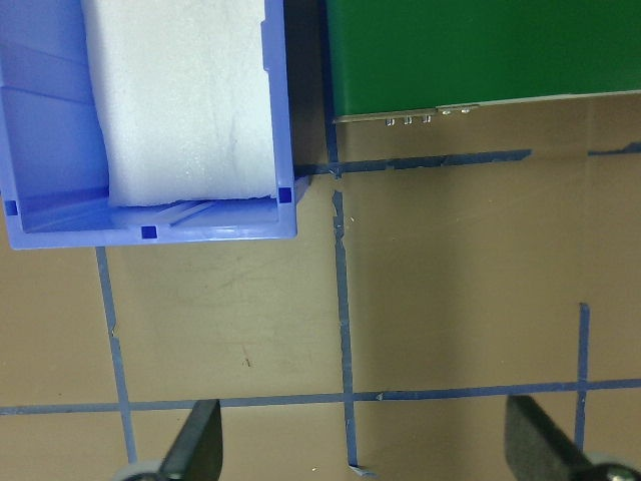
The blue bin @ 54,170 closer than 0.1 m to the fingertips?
no
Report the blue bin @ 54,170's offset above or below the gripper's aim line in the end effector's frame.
up by 0.090 m
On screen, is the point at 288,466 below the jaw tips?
yes
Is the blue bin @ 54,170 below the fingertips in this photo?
no
